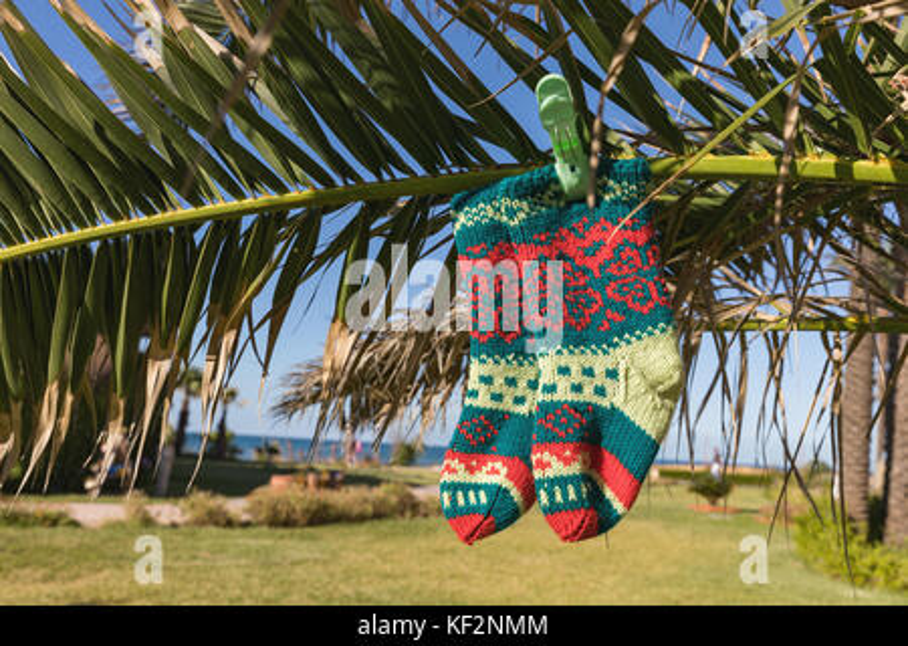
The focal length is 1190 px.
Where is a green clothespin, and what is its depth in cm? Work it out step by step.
Pixel: (563, 134)
Endpoints: (549, 75), (580, 198)
Size in pixels = sqrt((580 - 549)^2 + (198 - 75)^2) = 127 px
Actual size: about 7.4 cm
Distance from the camera = focal length * actual size / size in pixels = 1190 * 7.4 / 127 = 69.3 cm
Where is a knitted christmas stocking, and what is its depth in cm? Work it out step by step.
Pixel: (600, 350)
Endpoints: (592, 535), (604, 160)
Size in pixels = sqrt((604 - 592)^2 + (535 - 160)^2) = 375 px
Actual size: about 22.4 cm
Distance from the camera = focal length * actual size / size in pixels = 1190 * 22.4 / 375 = 71.1 cm
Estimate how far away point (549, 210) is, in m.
0.709
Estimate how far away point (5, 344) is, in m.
0.749
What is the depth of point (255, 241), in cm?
72.9
